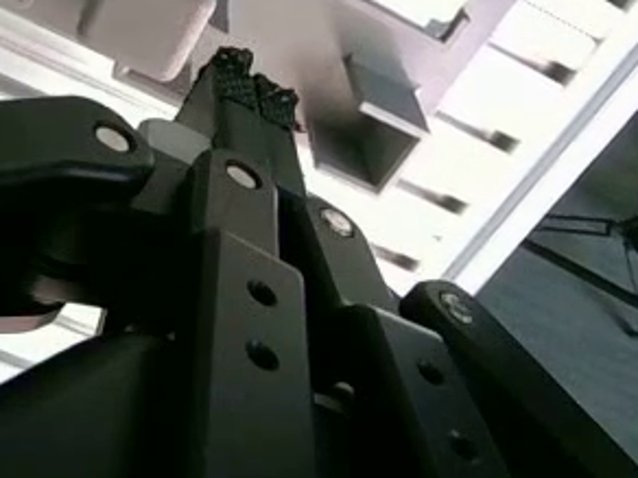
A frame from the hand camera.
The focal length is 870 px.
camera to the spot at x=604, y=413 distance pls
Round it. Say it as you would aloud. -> one hundred seventy-nine centimetres
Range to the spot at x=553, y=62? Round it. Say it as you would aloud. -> forty centimetres
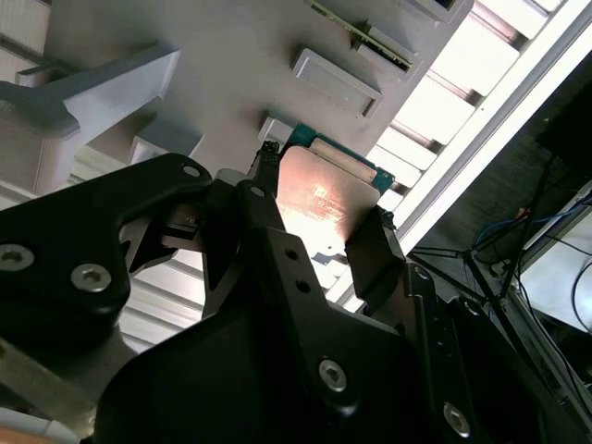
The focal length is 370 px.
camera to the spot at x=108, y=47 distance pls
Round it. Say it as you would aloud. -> twenty-three centimetres
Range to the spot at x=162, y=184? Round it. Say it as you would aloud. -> nine centimetres
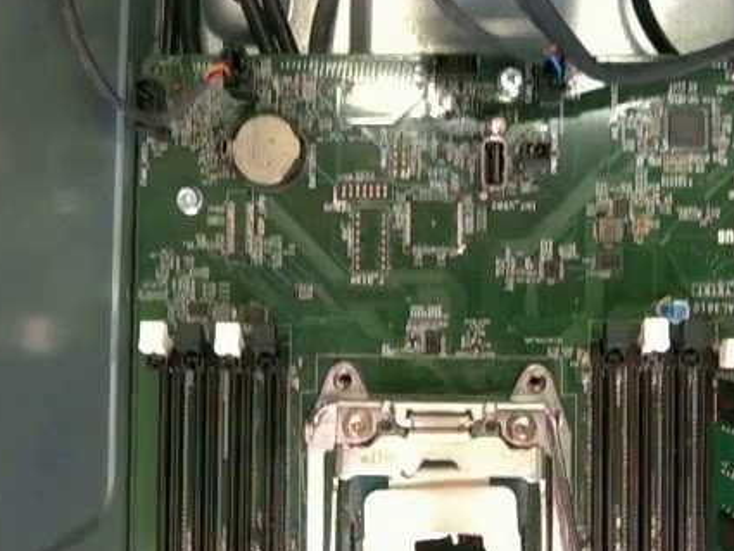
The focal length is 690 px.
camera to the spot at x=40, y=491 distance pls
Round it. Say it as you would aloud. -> sixteen centimetres
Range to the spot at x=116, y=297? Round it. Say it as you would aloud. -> twenty centimetres
